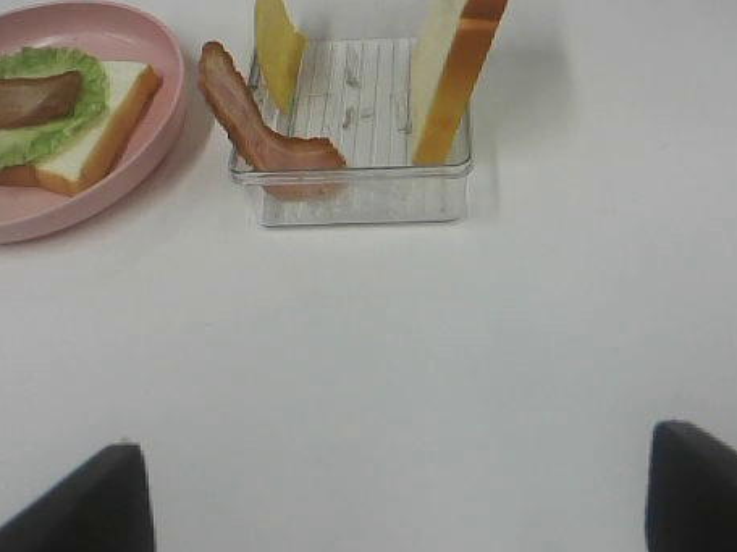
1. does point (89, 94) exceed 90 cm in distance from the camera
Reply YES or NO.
NO
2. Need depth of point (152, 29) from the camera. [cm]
55.0 cm
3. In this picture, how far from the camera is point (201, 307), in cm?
43.8 cm
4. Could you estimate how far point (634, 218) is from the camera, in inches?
17.3 in
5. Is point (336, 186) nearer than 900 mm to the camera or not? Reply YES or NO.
YES
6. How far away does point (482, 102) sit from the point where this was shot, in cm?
50.9 cm
